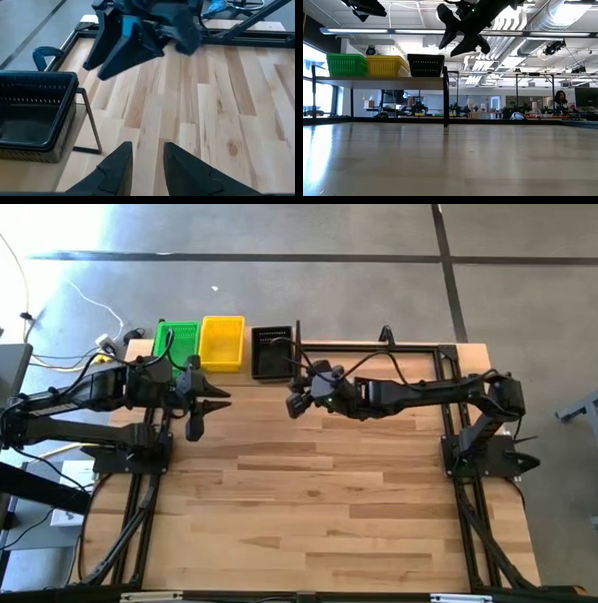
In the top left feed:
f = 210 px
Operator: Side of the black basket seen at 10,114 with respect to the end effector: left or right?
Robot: left
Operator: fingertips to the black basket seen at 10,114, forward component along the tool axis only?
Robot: 190 mm
